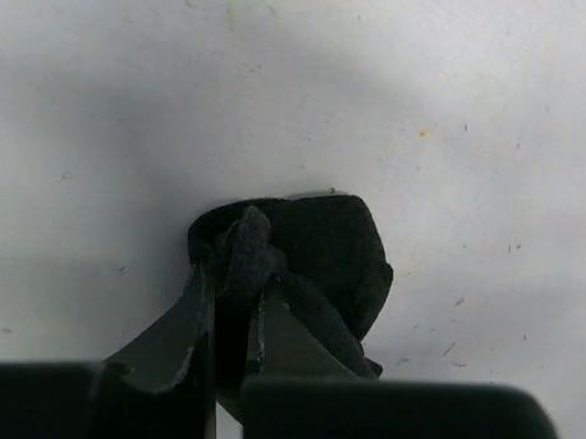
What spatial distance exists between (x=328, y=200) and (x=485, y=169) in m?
0.083

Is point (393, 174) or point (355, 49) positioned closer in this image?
point (355, 49)

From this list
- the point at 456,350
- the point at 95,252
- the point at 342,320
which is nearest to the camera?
the point at 95,252

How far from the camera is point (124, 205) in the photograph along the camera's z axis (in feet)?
0.464

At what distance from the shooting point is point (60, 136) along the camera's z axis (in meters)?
0.126

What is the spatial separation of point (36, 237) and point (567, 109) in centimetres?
22.2

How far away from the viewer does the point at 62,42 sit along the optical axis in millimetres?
119

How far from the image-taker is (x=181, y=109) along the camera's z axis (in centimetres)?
14.0

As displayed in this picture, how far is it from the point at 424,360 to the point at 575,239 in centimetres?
10.8

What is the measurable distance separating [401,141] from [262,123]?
0.058m

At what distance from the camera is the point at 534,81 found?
8.32 inches

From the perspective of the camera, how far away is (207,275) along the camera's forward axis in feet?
0.429

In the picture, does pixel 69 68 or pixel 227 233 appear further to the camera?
pixel 227 233

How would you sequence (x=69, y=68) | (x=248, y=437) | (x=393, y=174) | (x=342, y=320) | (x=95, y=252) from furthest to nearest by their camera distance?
(x=393, y=174) > (x=342, y=320) > (x=95, y=252) > (x=69, y=68) > (x=248, y=437)

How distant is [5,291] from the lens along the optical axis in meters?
0.133

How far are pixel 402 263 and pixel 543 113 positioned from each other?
0.090m

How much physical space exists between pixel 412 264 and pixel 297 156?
7.9 centimetres

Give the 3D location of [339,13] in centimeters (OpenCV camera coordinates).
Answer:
(1.4, -6.3, 15.4)

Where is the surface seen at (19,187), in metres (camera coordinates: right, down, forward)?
(-0.071, -0.008, 0.126)

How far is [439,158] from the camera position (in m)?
0.200

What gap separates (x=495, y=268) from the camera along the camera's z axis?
0.247 metres

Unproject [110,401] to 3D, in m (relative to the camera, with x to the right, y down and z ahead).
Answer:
(-0.013, 0.012, 0.034)

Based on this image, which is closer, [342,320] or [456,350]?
[342,320]
